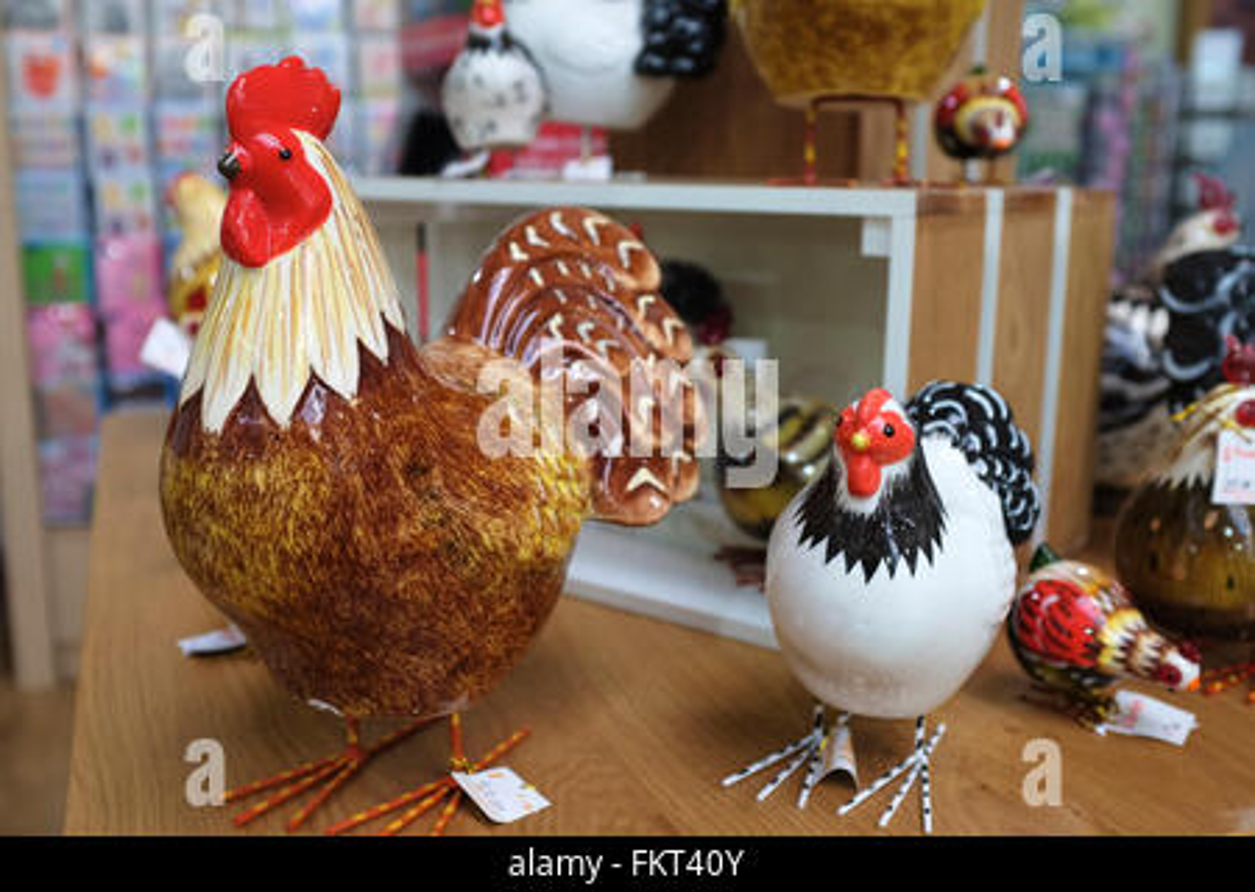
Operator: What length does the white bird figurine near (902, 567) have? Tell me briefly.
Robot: Somewhere around 18.3 cm.
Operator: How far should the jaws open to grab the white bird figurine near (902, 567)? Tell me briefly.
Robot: Approximately 10.0 cm.
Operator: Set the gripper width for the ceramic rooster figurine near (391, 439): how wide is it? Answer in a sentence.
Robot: That'd be about 20.8 cm.
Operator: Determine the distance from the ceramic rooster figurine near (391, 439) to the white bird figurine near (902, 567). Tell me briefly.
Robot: Looks like 21.2 cm.
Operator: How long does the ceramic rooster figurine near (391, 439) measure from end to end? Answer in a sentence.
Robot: That's around 29.6 cm.
